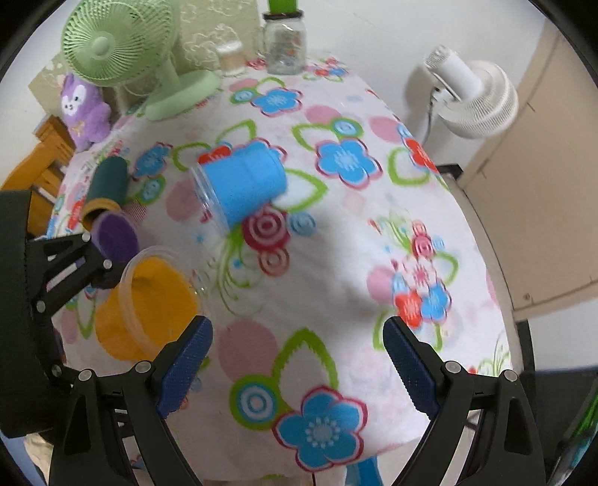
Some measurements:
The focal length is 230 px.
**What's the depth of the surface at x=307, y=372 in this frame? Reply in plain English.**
Relative to the camera, the surface at x=307, y=372 sits at a depth of 18.6 centimeters.

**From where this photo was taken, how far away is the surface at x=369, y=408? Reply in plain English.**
Measured from the camera, the surface at x=369, y=408 is 17.0 centimeters away.

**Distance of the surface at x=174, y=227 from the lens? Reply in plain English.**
The range from the camera to the surface at x=174, y=227 is 24.1 centimeters.

